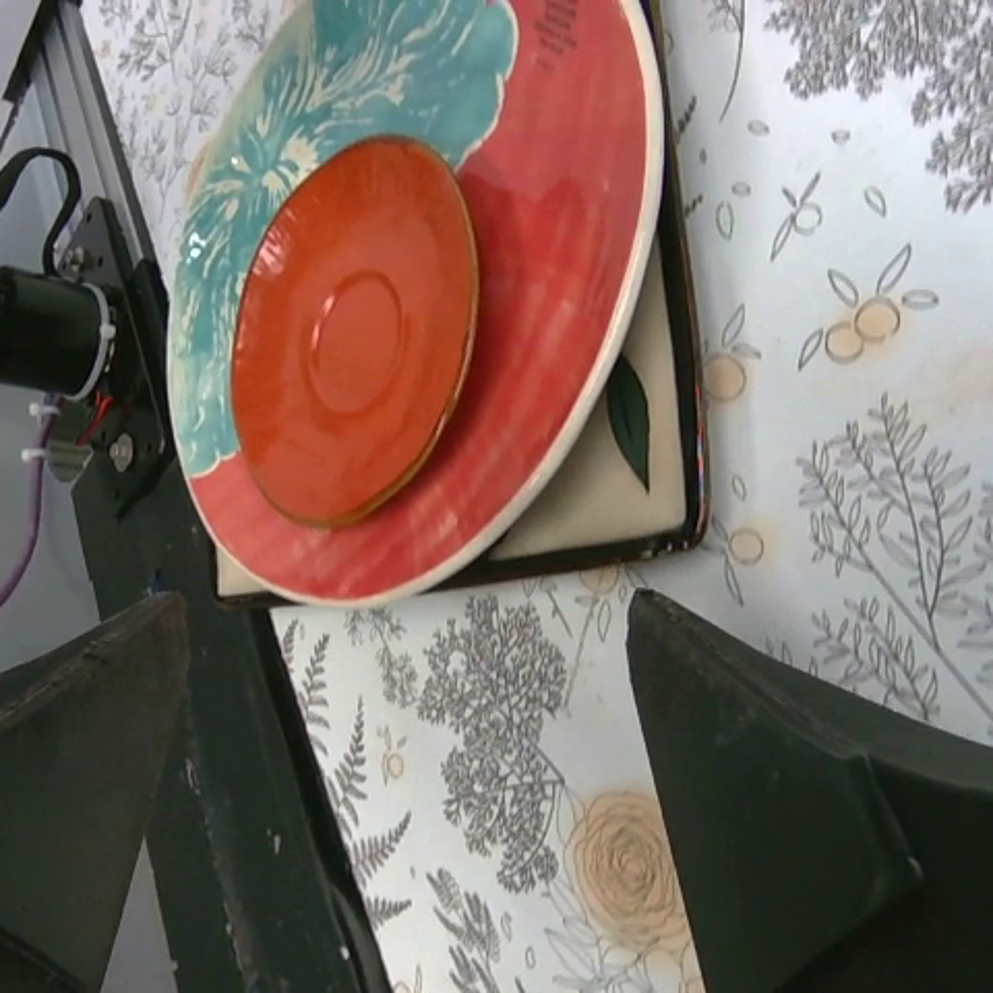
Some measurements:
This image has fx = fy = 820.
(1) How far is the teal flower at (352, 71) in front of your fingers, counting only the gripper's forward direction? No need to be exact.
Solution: 22 centimeters.
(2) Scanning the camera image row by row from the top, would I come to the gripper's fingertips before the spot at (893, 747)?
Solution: Yes.
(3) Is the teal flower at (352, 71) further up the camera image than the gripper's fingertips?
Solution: Yes.
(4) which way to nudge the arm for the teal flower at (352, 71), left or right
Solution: Left.
